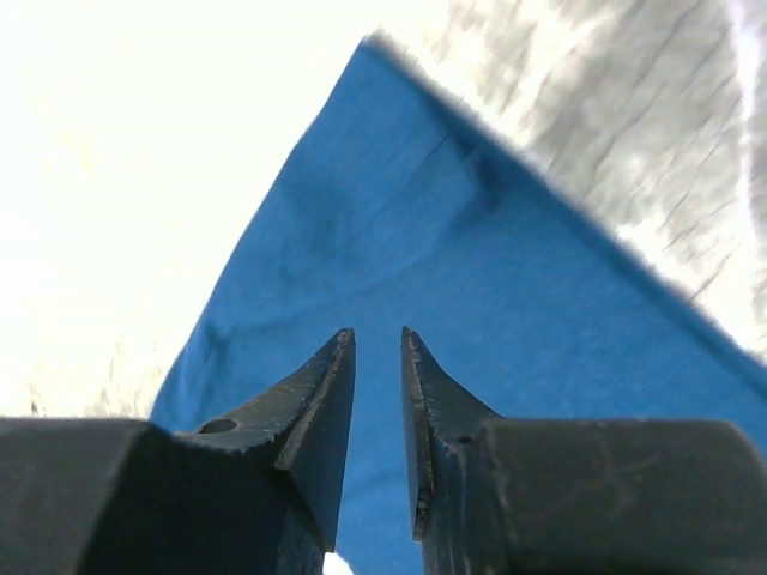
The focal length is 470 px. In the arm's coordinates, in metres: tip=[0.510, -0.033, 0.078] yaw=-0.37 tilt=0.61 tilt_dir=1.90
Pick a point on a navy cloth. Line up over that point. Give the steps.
Navy cloth: at (396, 221)
Where the gripper would land: (441, 273)
Error right in the image ≈ -0.021 m
Error up in the image ≈ 0.021 m
Image right, in the arm's axes = (cos(yaw), sin(yaw)) = (cos(-0.37), sin(-0.37)) = (0.932, -0.362)
Image up, in the arm's axes = (-sin(yaw), cos(yaw)) = (0.362, 0.932)
Move = error right × image right + error up × image up = -0.021 × (0.932, -0.362) + 0.021 × (0.362, 0.932) = (-0.012, 0.027) m
New position = tip + move = (0.510, -0.033) + (-0.012, 0.027) = (0.498, -0.006) m
Length of the move = √((-0.012)² + 0.027²) = 0.030 m
Already lined up (within 0.02 m)? 0.030 ≥ 0.02, so no
